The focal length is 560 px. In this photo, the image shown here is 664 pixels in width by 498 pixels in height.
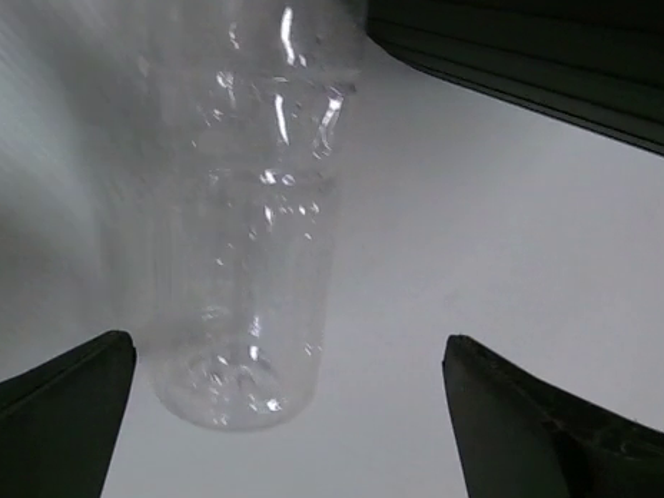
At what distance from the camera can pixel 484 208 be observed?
31.9 centimetres

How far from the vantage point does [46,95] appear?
0.172m

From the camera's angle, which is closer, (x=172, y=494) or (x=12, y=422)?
(x=12, y=422)

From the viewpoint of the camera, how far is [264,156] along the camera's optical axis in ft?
0.740

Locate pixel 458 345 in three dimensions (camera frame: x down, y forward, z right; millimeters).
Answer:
(24, 141, 32)

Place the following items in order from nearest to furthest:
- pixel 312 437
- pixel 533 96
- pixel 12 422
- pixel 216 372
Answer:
pixel 12 422 → pixel 533 96 → pixel 216 372 → pixel 312 437

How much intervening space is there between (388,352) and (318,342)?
55 mm

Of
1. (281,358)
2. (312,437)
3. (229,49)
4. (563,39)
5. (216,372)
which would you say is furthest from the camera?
(312,437)

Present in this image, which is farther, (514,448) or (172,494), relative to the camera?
(172,494)

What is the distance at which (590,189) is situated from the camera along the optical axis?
14.78 inches

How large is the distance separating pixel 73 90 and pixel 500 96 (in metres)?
0.143

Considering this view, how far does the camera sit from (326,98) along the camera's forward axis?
0.762 ft

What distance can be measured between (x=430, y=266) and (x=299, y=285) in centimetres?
8.6

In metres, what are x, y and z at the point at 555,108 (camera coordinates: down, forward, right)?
(-0.042, 0.172, 0.067)

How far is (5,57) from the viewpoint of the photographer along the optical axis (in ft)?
0.533

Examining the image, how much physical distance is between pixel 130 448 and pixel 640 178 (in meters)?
0.374

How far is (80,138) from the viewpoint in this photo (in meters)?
0.183

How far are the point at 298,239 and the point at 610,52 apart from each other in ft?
0.485

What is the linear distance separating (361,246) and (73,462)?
0.185 m

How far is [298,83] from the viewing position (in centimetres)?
22.2

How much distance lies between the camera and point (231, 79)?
0.673 feet

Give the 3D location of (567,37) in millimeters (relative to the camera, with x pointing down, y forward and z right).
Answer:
(-51, 141, 57)

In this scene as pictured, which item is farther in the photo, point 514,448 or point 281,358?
point 281,358
